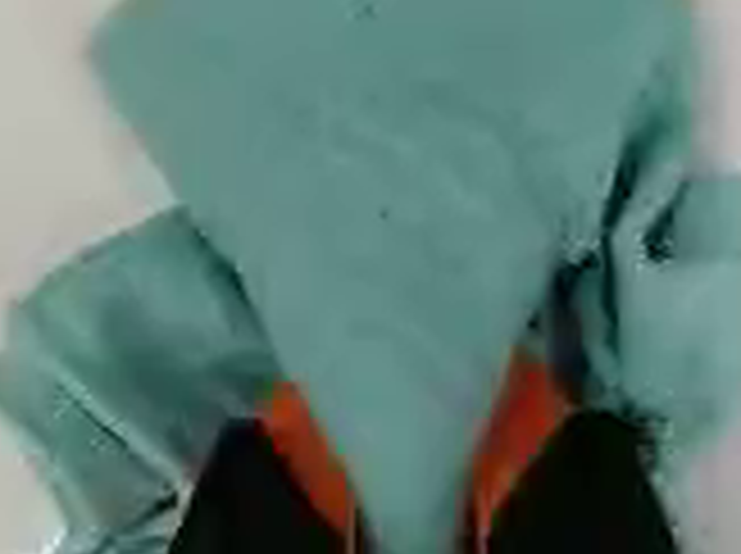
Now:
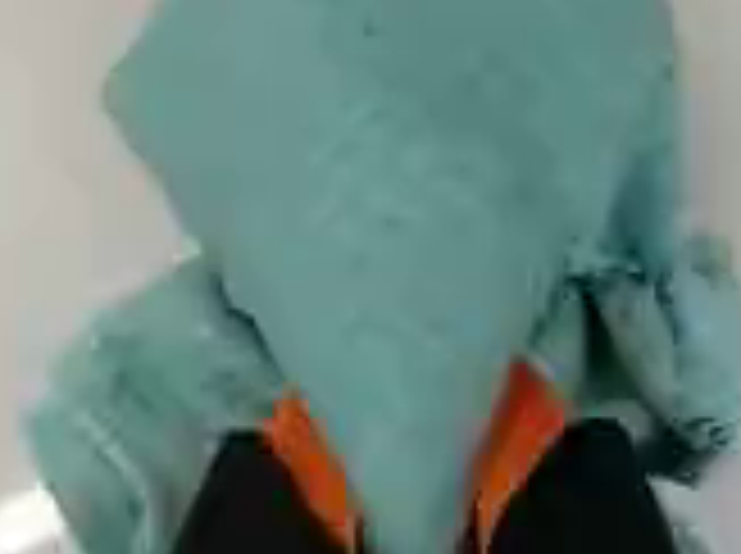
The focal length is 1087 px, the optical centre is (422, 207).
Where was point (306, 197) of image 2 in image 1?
moved
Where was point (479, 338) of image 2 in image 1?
moved
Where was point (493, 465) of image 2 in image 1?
moved
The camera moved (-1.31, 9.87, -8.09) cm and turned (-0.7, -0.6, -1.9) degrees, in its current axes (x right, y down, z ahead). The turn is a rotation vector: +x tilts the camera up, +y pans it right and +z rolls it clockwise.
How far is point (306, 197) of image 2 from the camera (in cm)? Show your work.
Match in image 1: it moved, so can't triangulate
Estimated depth ≈ 14.3 cm
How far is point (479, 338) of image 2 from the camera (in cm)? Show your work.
Match in image 1: it moved, so can't triangulate
Estimated depth ≈ 13.8 cm
